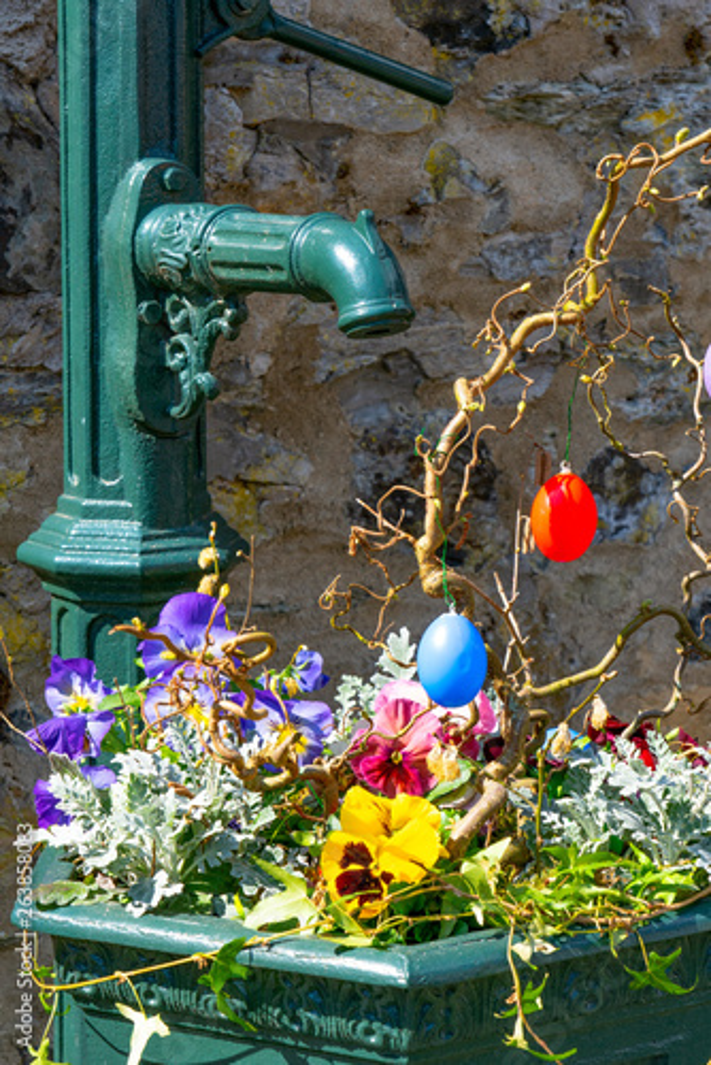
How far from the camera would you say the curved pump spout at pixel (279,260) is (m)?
1.272 meters
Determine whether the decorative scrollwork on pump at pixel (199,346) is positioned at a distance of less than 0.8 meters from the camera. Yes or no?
no
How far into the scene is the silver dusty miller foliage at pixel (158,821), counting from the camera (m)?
1.243 meters
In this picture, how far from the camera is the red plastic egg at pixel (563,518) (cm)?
128.6 centimeters
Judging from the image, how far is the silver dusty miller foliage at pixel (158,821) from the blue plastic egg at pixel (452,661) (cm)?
21.2 centimeters
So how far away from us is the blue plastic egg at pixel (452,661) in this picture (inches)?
46.3 inches
